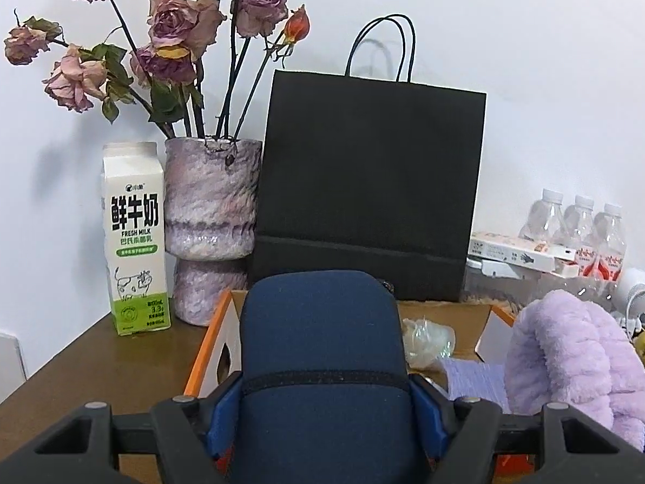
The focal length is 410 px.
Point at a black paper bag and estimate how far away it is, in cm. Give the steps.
Position in the image: (367, 183)
Opposite edges: (260, 174), (474, 198)
Size in pixels = sqrt((474 - 260)**2 + (198 - 174)**2) = 215 px
Actual size ~ 25.3 cm
Depth = focal length * actual size / size in pixels = 410 * 25.3 / 215 = 48.2 cm
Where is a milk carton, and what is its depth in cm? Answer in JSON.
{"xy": [133, 180], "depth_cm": 42.1}
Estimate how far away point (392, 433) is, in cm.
12.0
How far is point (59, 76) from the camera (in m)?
0.309
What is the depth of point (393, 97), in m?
0.429
